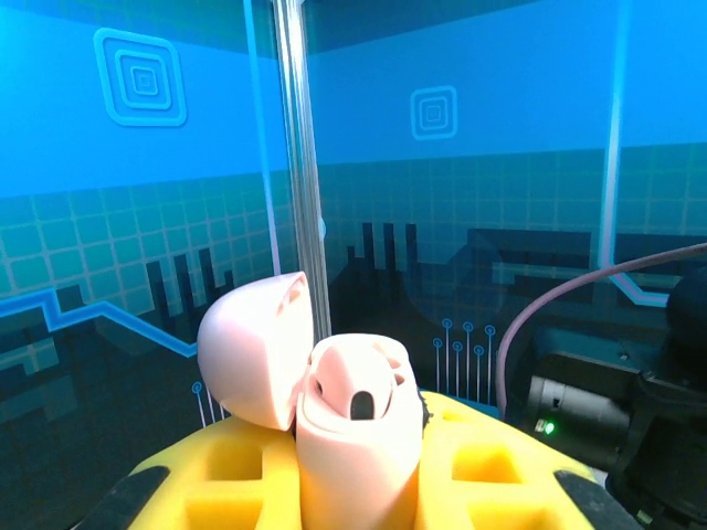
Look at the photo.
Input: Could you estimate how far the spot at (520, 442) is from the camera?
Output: About 2.8 inches
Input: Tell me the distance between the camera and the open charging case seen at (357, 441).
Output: About 2.5 inches
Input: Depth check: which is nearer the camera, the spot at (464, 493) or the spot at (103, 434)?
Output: The spot at (464, 493)
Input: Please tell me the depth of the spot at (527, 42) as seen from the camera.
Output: About 22.3 inches
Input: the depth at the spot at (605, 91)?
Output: About 20.9 inches
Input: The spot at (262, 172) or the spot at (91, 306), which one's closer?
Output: The spot at (91, 306)
